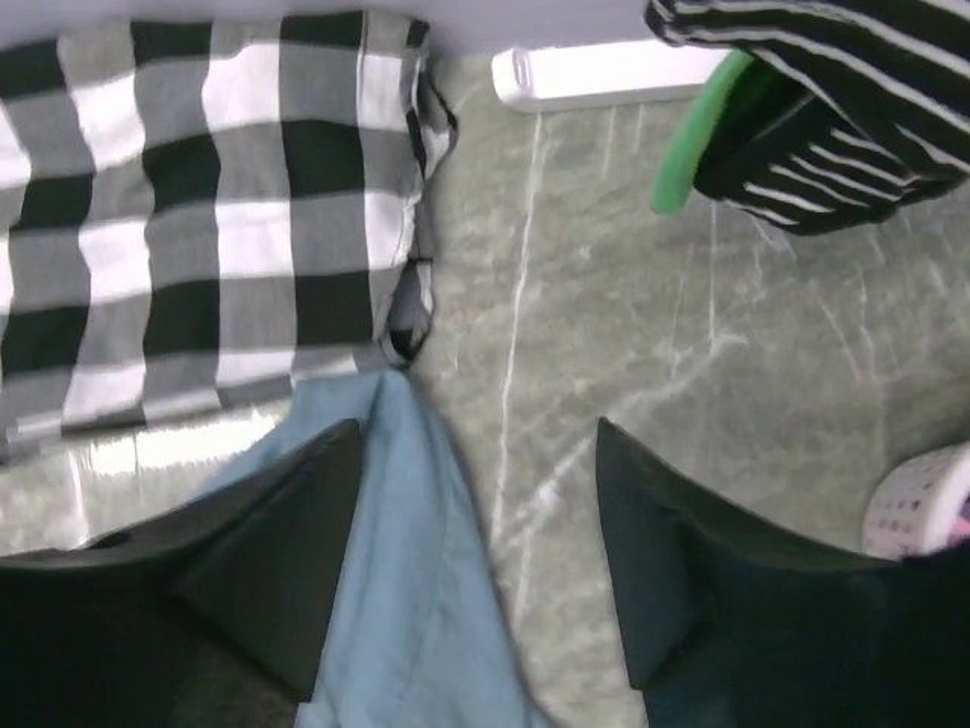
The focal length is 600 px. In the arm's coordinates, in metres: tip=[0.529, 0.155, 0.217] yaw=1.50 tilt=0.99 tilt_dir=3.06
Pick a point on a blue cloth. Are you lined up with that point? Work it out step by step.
Blue cloth: at (419, 655)
Going straight down, the gripper lands at: (487, 433)
Error right in the image ≈ -0.038 m
Error up in the image ≈ -0.123 m
Image right, in the arm's axes = (cos(yaw), sin(yaw)) = (cos(1.50), sin(1.50)) = (0.071, 0.997)
Image up, in the arm's axes = (-sin(yaw), cos(yaw)) = (-0.997, 0.071)
Move = error right × image right + error up × image up = -0.038 × (0.071, 0.997) + (-0.123) × (-0.997, 0.071) = (0.120, -0.047) m
Target = tip + move = (0.529, 0.155) + (0.120, -0.047) = (0.649, 0.108) m
Distance to move = √(0.120² + (-0.047)²) = 0.129 m
Lined up (within 0.02 m)? 0.129 ≥ 0.02, so no
